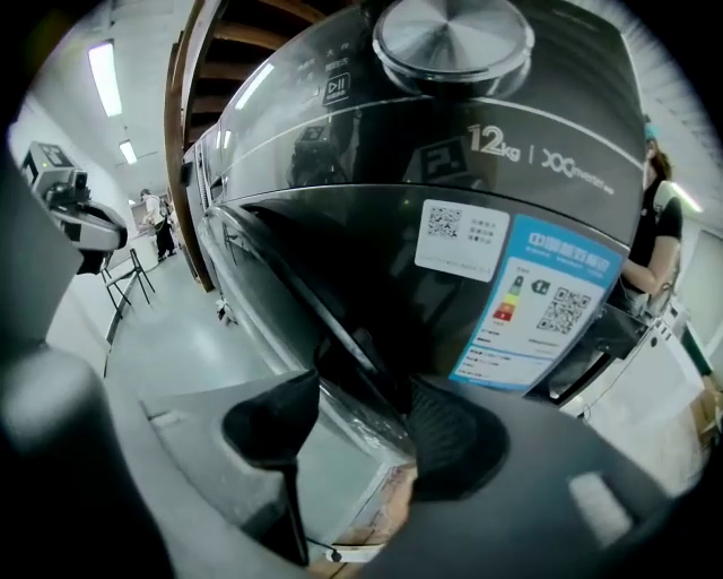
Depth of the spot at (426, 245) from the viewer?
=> Approx. 73 mm
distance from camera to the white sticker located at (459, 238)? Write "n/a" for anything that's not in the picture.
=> Approx. 63 mm
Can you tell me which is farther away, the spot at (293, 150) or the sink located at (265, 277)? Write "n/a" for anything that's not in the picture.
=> n/a
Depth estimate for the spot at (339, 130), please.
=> Approx. 66 mm
